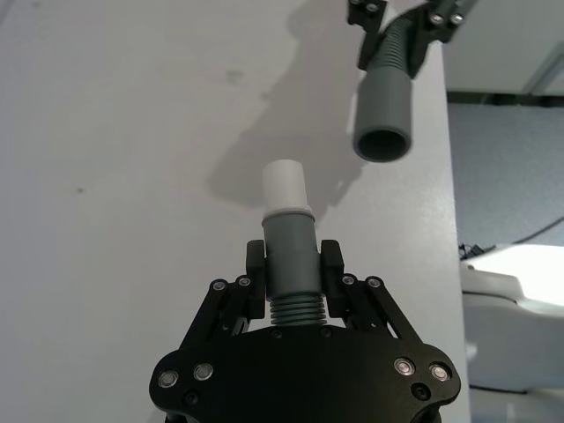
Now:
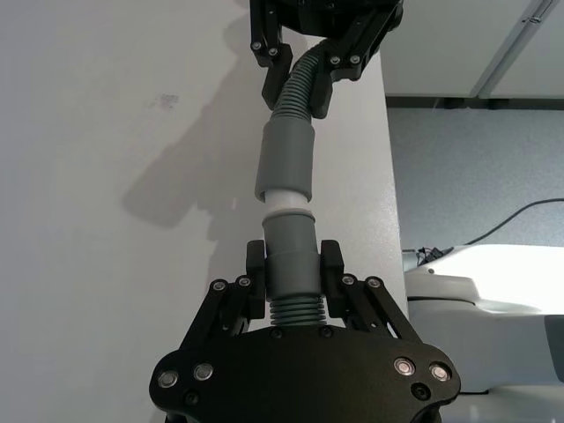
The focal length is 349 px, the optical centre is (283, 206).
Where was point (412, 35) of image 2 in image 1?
[465, 28]
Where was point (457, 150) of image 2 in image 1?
[504, 148]
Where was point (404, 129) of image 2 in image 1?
[449, 124]
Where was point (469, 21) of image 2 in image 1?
[528, 13]
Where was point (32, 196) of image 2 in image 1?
[111, 163]
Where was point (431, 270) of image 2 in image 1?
[470, 267]
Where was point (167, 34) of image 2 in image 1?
[235, 19]
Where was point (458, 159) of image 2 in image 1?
[505, 157]
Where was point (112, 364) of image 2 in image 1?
[182, 315]
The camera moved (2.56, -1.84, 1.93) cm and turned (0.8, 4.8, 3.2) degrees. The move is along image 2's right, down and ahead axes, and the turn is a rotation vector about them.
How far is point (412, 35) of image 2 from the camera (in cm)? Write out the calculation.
Same point in image 1: (465, 28)
Lens distortion: small
Corrected for the turn = (465, 28) rotated by (-0.8, -4.8, -3.2) degrees = (419, 32)
Parallax in x = 419 - 412 = 7 px, too small to triangulate
Depth ≈ 86.6 cm
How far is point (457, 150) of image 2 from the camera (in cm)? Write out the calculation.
Same point in image 1: (504, 148)
Lens distortion: small
Corrected for the turn = (504, 148) rotated by (-0.8, -4.8, -3.2) degrees = (461, 145)
Parallax in y = 145 - 150 = -5 px, too small to triangulate
Depth ≈ 107.3 cm
